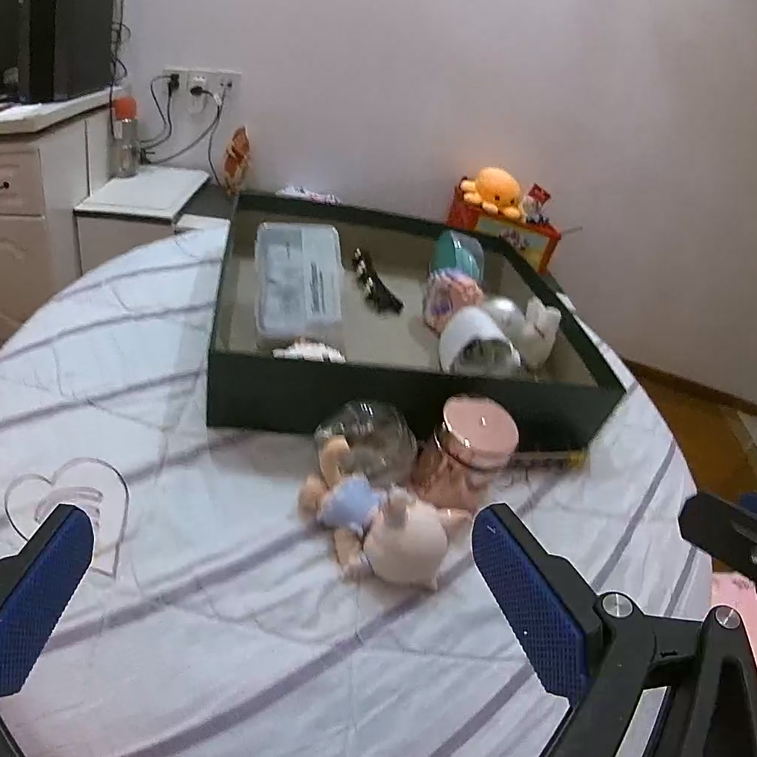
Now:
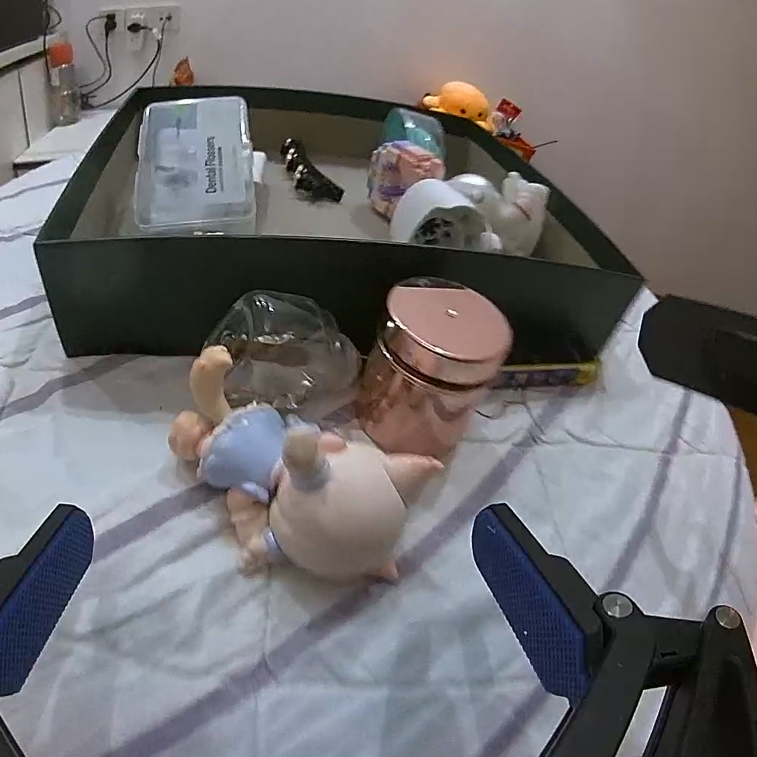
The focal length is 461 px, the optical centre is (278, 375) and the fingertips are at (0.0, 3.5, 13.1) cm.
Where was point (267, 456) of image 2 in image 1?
[363, 507]
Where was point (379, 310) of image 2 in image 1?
[437, 417]
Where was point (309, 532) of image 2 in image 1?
[393, 553]
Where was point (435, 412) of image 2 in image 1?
[465, 485]
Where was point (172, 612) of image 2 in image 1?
[299, 604]
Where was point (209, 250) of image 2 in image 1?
[330, 371]
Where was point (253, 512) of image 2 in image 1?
[352, 542]
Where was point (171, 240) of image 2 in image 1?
[306, 362]
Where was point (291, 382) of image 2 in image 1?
[372, 459]
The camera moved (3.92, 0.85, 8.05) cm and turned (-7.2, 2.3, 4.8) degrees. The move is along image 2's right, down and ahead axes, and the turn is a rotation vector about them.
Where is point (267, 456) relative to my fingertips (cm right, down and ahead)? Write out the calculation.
Match in image 1: (363, 507)
Lens distortion: too large to triangulate
Estimated depth ≈ 13.4 cm
Right of the camera = (x − centre x) × depth ÷ focal length = (267 − 278) × 13.4 ÷ 461 = -0.3 cm
Down from the camera = (y − centre y) × depth ÷ focal length = (456 − 375) × 13.4 ÷ 461 = 2.4 cm
From the fingertips = (right, down, depth) − fingertips = (-0.3, 2.4, 13.4) − (0.0, 3.5, 13.1) = (-0.3, -1.1, 0.3) cm
Would closing now pinch that exact spot? maybe
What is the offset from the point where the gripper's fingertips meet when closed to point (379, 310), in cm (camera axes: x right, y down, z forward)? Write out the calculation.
Match in image 1: (437, 417)
Lens distortion: too large to triangulate
Estimated depth ≈ 17.3 cm
Right of the camera = (x − centre x) × depth ÷ focal length = (379 − 278) × 17.3 ÷ 461 = 3.8 cm
Down from the camera = (y − centre y) × depth ÷ focal length = (310 − 375) × 17.3 ÷ 461 = -2.4 cm
From the fingertips = (right, down, depth) − fingertips = (3.8, -2.4, 17.3) − (0.0, 3.5, 13.1) = (3.8, -5.9, 4.2) cm
Would closing now pinch that exact spot? no
